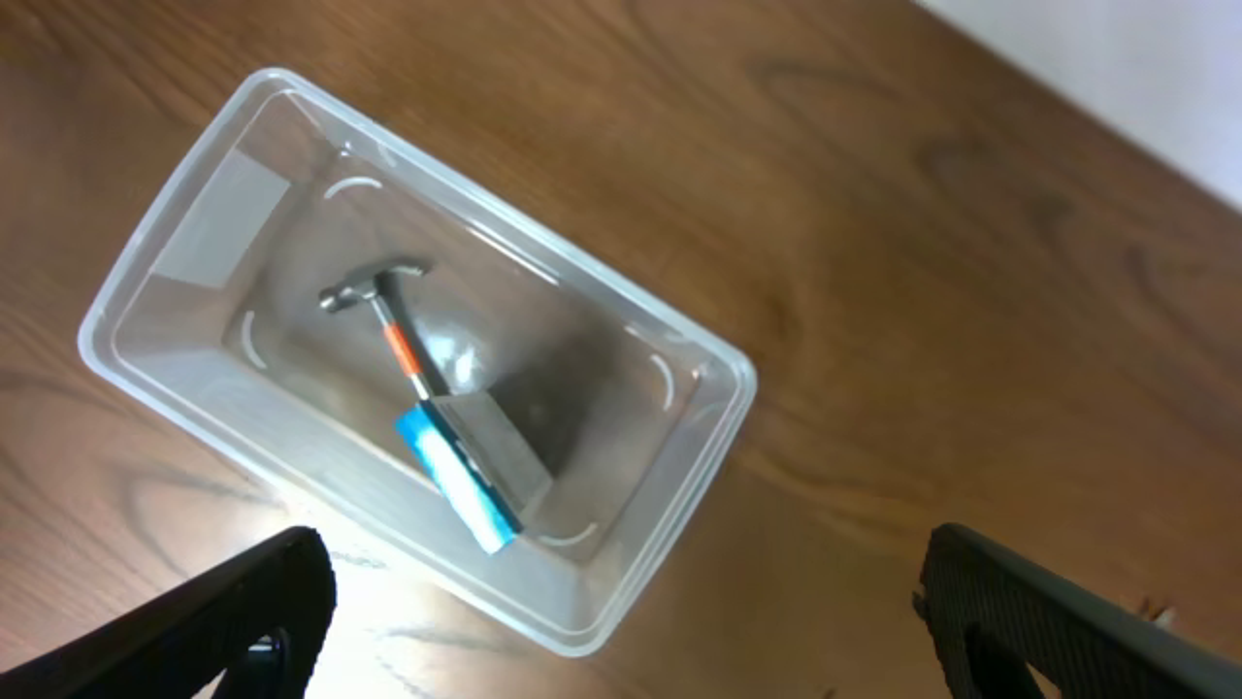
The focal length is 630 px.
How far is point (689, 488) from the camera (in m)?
0.335
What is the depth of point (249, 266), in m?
0.410
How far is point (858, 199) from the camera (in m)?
0.442
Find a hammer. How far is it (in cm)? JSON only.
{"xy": [462, 437], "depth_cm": 30.9}
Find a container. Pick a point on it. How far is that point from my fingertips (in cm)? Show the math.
Where the fingertips would meet: at (613, 578), depth ≈ 9.5 cm
Container: at (299, 197), depth ≈ 42.2 cm
Forward = object depth - fingertip depth = 42.2 - 9.5 = 32.7 cm
Right of the fingertips ≈ -21.2 cm
Down from the fingertips ≈ -13.6 cm
Total distance = √(forward² + right² + down²) = √(32.7² + (-21.2)² + (-13.6)²) = 41.3 cm
